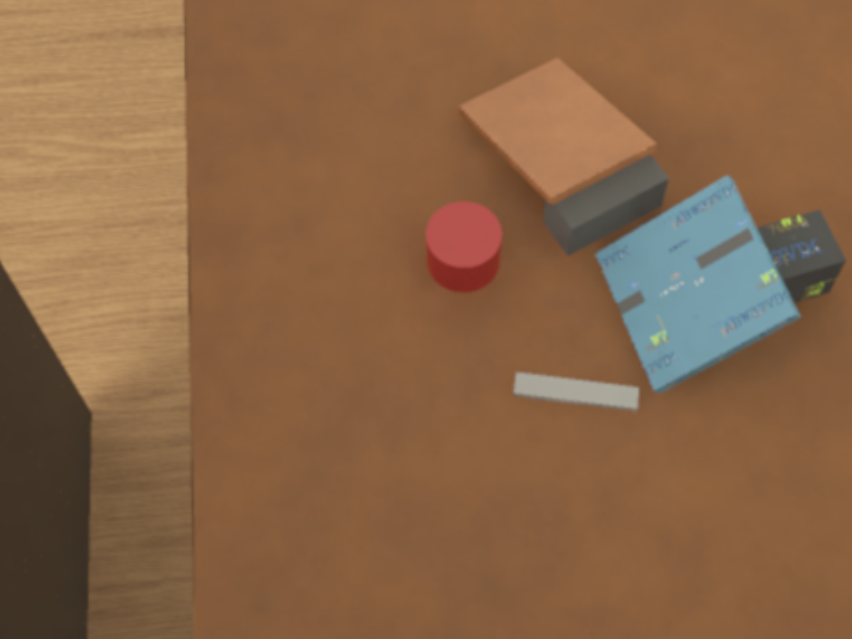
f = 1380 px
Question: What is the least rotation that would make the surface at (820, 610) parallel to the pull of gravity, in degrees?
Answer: 90

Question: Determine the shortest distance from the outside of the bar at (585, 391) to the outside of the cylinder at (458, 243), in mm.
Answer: 79

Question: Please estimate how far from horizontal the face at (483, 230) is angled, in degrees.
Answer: 0

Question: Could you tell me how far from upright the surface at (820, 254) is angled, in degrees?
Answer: 90

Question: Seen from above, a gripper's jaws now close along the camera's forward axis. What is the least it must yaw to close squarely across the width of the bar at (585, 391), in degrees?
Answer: 8

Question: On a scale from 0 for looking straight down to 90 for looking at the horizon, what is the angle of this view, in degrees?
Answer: 26

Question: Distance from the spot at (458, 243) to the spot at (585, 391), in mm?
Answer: 148

